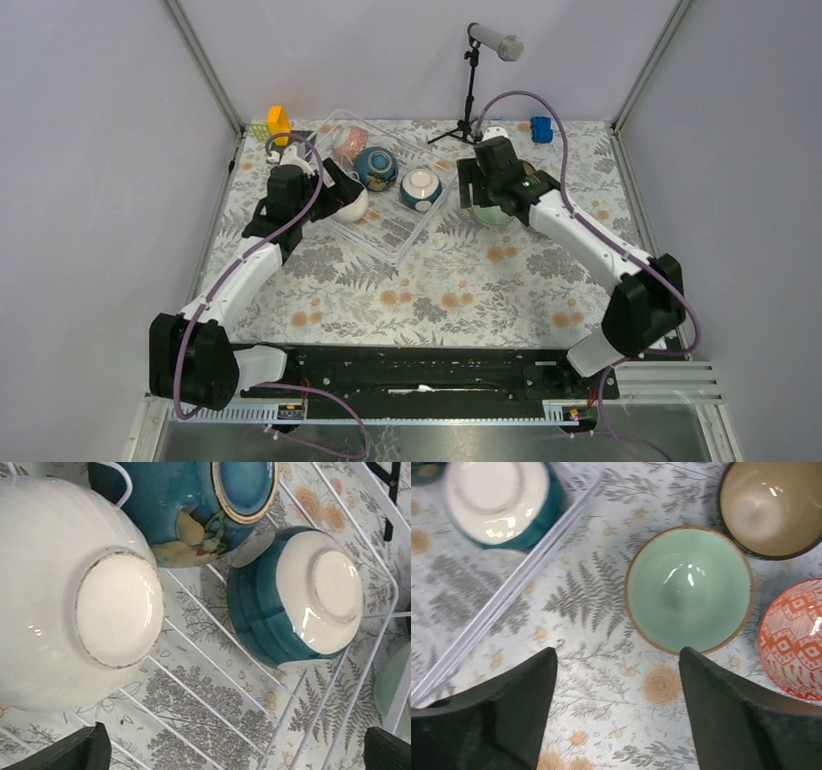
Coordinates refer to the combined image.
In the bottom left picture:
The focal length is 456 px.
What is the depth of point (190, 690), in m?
0.350
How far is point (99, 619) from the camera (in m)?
0.195
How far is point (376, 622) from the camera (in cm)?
51.0
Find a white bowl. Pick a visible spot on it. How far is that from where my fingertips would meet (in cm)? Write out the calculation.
Where the fingertips would meet: pixel (233, 732), depth ≈ 14.9 cm
White bowl: pixel (38, 606), depth ≈ 18.4 cm
Ahead = object depth − fingertip depth = 18.4 − 14.9 = 3.5 cm
Right of the fingertips ≈ -8.0 cm
Down from the fingertips ≈ -4.6 cm
Distance = √(ahead² + right² + down²) = √(3.5² + (-8.0)² + (-4.6)²) = 9.9 cm
